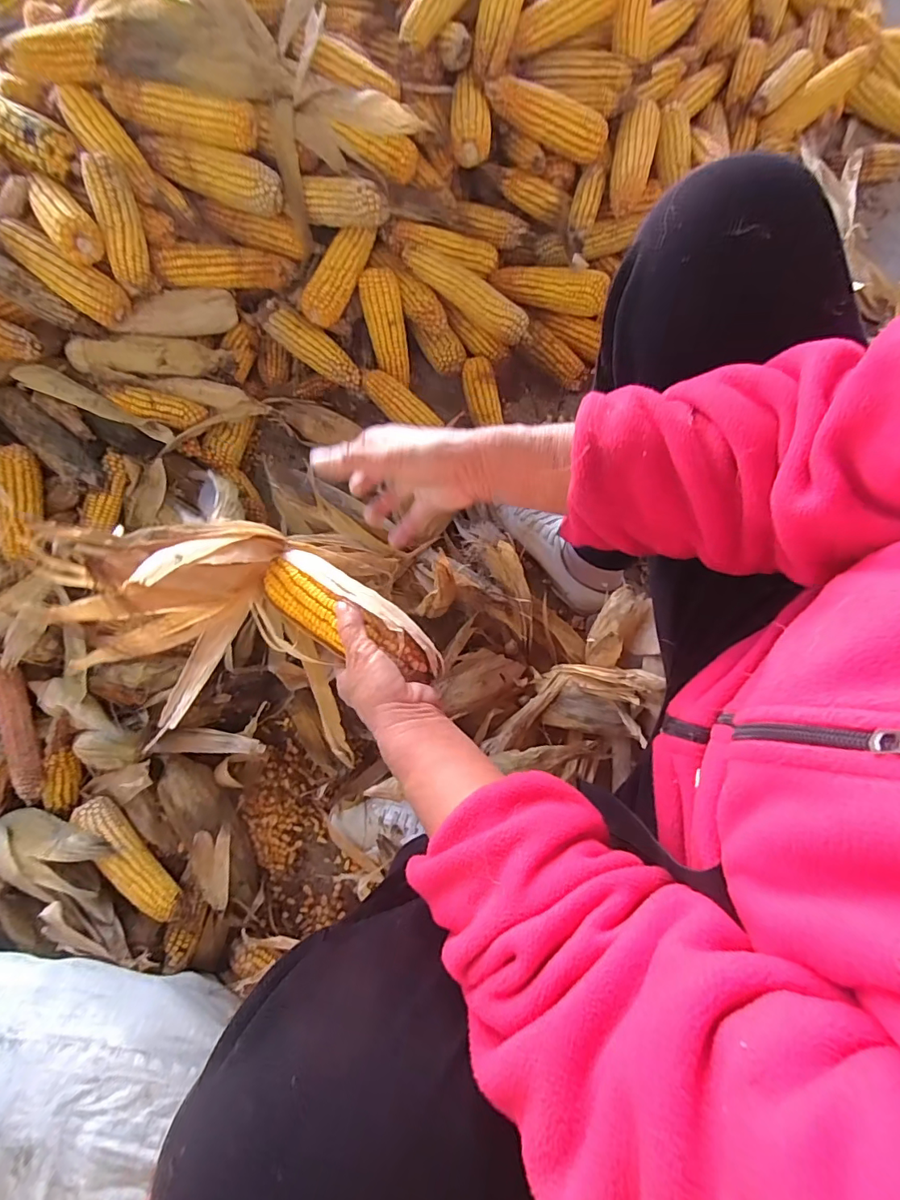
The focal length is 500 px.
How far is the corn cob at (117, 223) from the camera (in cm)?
58.8
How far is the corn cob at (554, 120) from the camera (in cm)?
67.1
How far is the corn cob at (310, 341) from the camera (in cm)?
71.7
